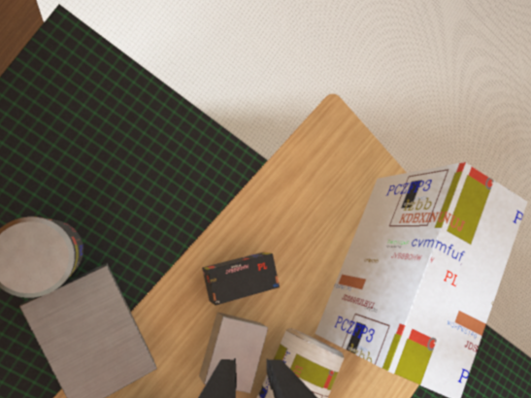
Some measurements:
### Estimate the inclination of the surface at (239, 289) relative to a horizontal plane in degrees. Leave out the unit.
0

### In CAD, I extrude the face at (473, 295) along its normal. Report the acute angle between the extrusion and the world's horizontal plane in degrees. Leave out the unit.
90

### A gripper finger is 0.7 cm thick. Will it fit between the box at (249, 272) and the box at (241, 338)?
Yep.

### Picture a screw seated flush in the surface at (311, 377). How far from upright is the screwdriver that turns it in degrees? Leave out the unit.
14

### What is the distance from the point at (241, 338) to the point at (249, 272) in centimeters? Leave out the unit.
7.7

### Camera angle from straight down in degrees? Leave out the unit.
21

